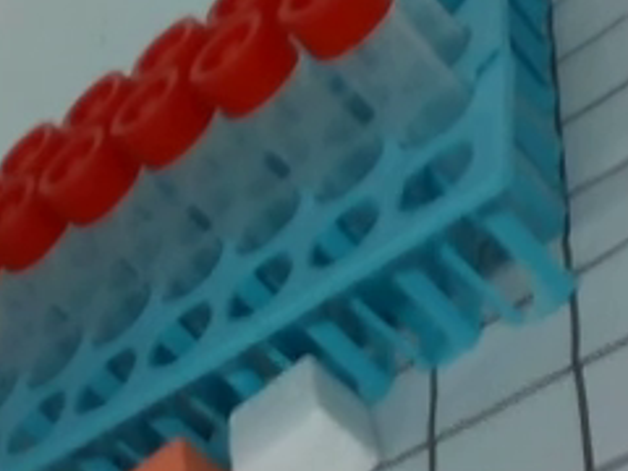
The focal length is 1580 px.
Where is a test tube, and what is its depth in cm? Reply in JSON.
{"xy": [344, 14], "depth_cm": 41.3}
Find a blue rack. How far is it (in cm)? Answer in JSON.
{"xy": [378, 283], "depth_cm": 43.0}
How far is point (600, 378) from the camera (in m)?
0.394
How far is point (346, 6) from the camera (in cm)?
41.2
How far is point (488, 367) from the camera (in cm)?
42.8
